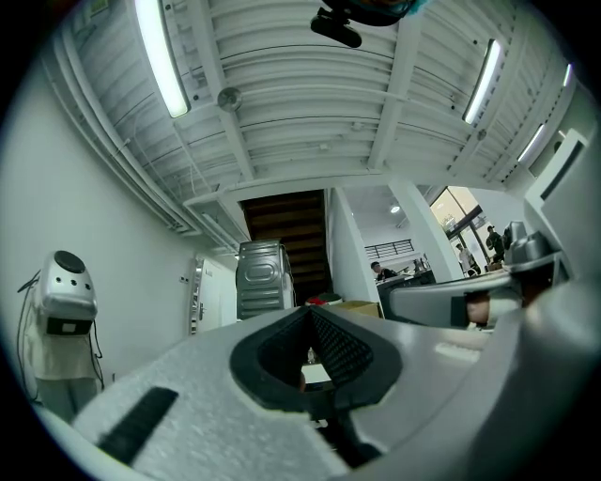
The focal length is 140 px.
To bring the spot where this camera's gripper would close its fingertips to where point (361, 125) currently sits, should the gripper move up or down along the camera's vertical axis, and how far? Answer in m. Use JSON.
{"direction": "up", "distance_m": 1.311}

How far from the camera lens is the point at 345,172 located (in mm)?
1650

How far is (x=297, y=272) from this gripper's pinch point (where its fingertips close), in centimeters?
261.8

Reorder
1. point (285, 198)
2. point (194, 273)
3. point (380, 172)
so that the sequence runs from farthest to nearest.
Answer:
point (194, 273) > point (285, 198) > point (380, 172)

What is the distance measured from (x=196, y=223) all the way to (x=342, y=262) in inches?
92.91

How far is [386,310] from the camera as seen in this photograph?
1.238 meters

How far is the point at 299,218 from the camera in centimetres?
214.5

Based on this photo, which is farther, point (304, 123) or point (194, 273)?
point (194, 273)

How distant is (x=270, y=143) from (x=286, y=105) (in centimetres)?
44.8

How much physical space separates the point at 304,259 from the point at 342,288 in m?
0.824

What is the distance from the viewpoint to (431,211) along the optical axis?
135.6 centimetres

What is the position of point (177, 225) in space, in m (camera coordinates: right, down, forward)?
(-2.111, -0.186, 1.872)

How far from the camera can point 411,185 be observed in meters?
1.554

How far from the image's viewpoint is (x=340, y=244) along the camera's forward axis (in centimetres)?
198.1

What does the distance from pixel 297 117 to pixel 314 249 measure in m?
2.016

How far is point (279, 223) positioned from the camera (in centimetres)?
218.3

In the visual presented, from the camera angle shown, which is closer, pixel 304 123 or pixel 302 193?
pixel 304 123

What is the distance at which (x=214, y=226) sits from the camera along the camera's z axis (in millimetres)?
2183

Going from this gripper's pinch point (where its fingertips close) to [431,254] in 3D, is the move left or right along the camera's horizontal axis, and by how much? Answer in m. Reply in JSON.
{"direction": "right", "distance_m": 1.371}

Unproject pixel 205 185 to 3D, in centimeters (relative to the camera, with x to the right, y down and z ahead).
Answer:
(-142.6, -73.3, 169.9)

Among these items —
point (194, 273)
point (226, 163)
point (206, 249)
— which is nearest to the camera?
point (226, 163)

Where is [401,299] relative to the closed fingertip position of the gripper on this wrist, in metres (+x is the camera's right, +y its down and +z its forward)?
(0.081, 0.005, 0.002)

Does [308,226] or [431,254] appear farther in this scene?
[308,226]

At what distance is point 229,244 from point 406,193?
3124mm

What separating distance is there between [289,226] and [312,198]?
60.4 cm

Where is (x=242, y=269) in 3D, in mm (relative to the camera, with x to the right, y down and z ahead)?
(-650, 330, 1369)

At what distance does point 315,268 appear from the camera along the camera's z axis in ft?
8.735
